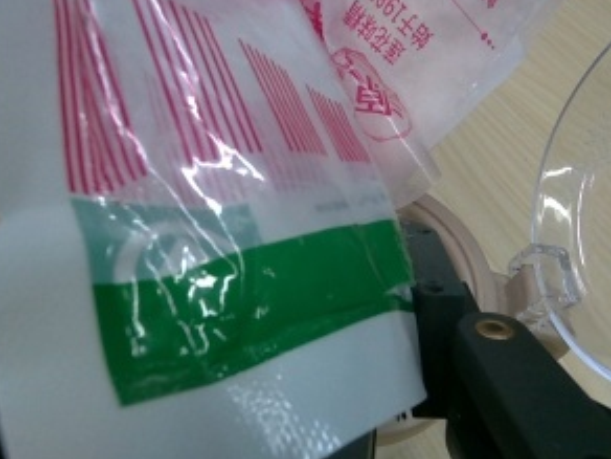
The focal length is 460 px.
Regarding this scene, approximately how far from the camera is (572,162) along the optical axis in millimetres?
114

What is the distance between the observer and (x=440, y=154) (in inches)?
10.89

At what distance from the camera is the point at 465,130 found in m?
0.288

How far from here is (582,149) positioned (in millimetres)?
112

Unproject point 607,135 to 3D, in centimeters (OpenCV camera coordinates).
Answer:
(7.8, -2.4, 11.0)

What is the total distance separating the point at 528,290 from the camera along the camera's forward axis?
11.1cm

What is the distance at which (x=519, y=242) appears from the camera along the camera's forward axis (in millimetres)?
241

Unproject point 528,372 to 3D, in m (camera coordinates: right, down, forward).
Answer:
(0.030, 0.019, 0.059)

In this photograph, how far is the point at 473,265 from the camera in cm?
11.4

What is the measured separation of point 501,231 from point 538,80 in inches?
5.89

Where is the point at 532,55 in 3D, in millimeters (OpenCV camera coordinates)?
(177, -136, 337)

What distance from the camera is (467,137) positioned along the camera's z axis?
285mm

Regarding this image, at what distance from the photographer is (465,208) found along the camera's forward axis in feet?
0.831
